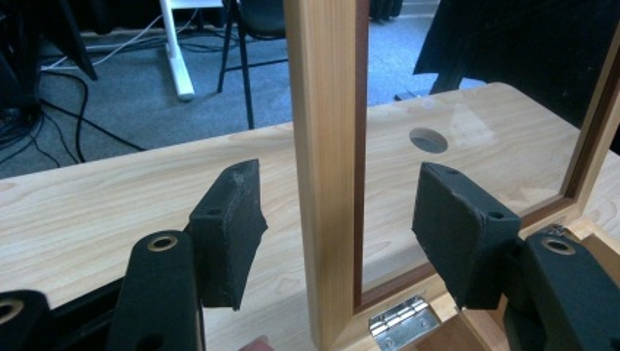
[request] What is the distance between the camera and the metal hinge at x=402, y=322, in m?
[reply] roughly 0.170 meters
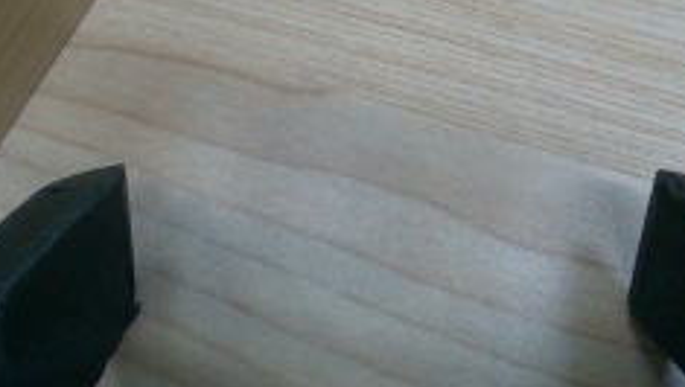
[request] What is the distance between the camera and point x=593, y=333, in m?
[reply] roughly 0.103 meters
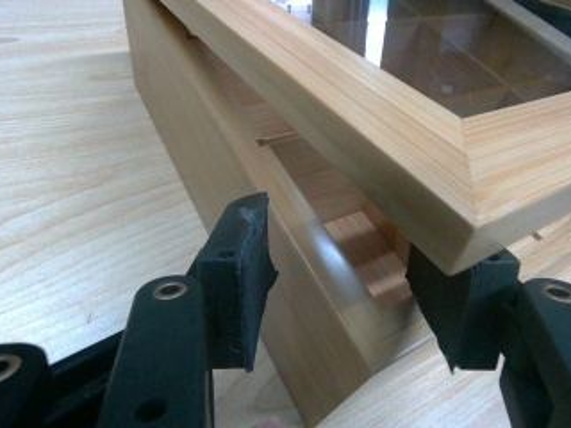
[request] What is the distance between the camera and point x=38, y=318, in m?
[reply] roughly 0.158 meters
